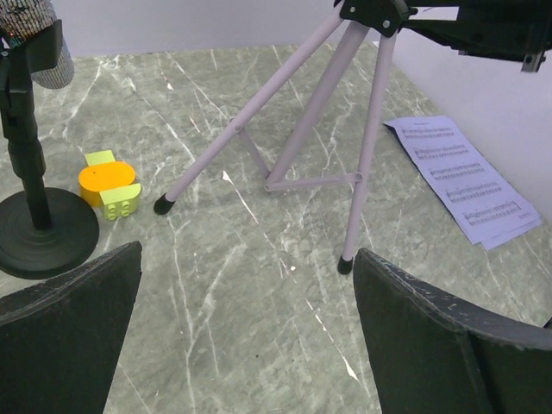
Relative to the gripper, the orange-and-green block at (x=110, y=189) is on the left.
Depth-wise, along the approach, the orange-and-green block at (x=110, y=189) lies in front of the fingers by 20.7 centimetres.
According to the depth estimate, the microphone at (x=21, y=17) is 23.0 centimetres from the camera.
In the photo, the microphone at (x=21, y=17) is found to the left of the gripper.
